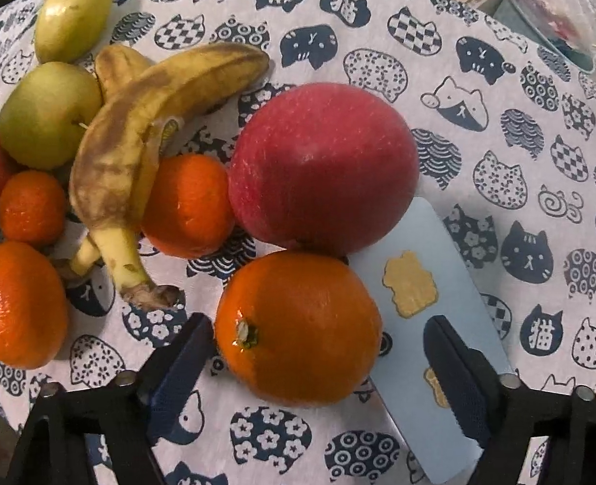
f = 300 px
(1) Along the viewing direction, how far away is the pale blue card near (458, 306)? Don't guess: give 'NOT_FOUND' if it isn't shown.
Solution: Around 13.7 cm.
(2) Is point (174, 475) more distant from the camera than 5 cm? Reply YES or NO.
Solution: YES.
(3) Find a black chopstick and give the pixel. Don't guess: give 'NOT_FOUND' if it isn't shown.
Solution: NOT_FOUND
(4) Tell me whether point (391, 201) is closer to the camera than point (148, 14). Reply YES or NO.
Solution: YES.
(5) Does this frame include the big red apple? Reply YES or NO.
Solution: YES.
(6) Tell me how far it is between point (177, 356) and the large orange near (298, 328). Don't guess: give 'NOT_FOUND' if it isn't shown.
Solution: Around 3.9 cm.
